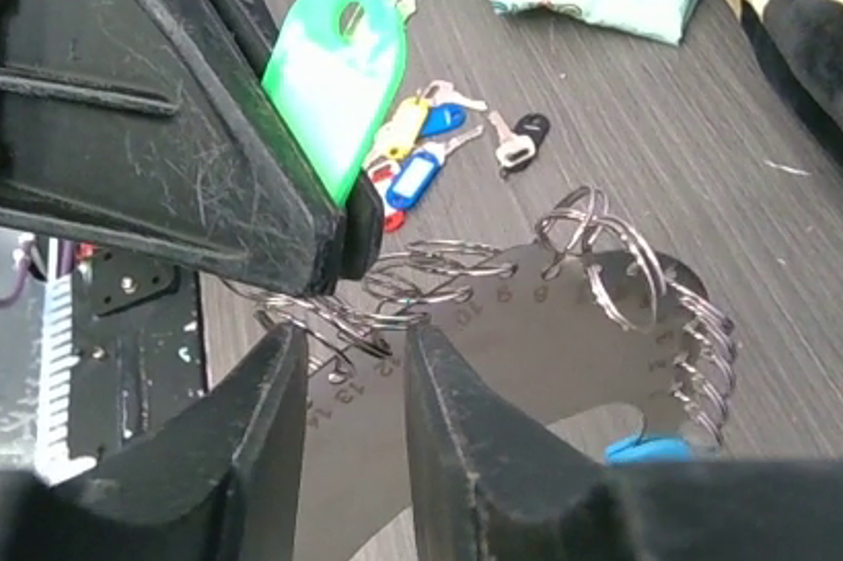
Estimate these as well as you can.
the green key tag at [334, 77] left-right offset (millimetres; positive means right):
-3
